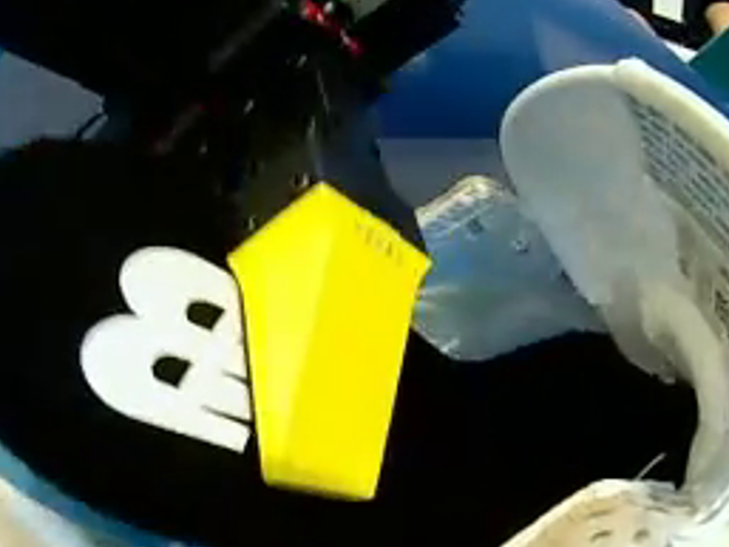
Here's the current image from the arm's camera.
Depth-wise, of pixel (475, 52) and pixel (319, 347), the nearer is pixel (319, 347).
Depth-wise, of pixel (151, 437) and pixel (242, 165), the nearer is pixel (151, 437).
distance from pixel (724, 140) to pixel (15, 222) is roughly 3.8 in
